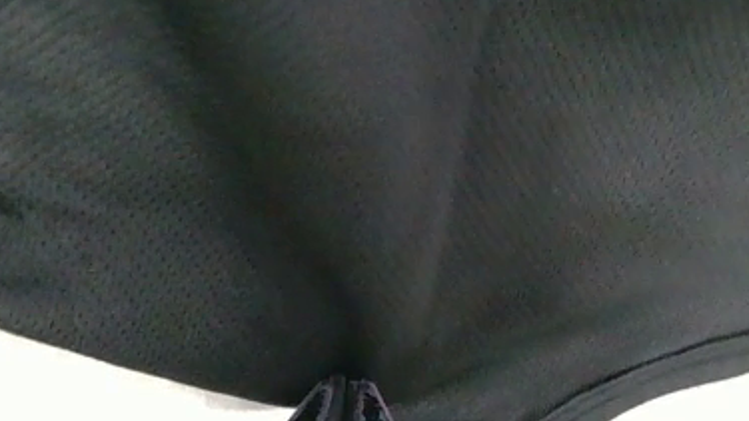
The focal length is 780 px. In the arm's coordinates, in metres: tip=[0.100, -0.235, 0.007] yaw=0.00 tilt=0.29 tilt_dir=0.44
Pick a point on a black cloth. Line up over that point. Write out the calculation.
Black cloth: pixel (540, 126)
Going straight down, the gripper lands at: (343, 394)
Offset right in the picture ~ 0.031 m
Offset up in the picture ~ 0.055 m
Picture right, in the arm's axes = (cos(yaw), sin(yaw)) = (cos(0.00), sin(0.00)) = (1.000, 0.000)
Picture up, in the arm's axes = (-sin(yaw), cos(yaw)) = (0.000, 1.000)
Move = offset right * picture right + offset up * picture up = 0.031 * (1.000, 0.000) + 0.055 * (0.000, 1.000) = (0.031, 0.055) m
New position = tip + move = (0.100, -0.235) + (0.031, 0.055) = (0.131, -0.180) m
Length of the move = sqrt(0.031**2 + 0.055**2) = 0.063 m
Lined up already (within 0.02 m)? 0.063 >= 0.02, so no
